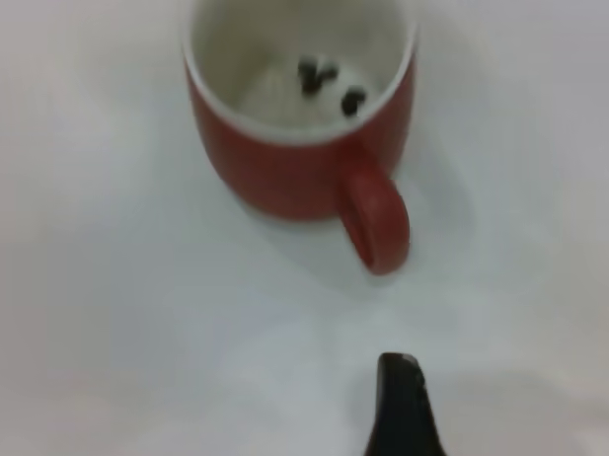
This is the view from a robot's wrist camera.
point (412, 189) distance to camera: 28.8 cm
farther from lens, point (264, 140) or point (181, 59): Point (181, 59)
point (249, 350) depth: 28.1 cm
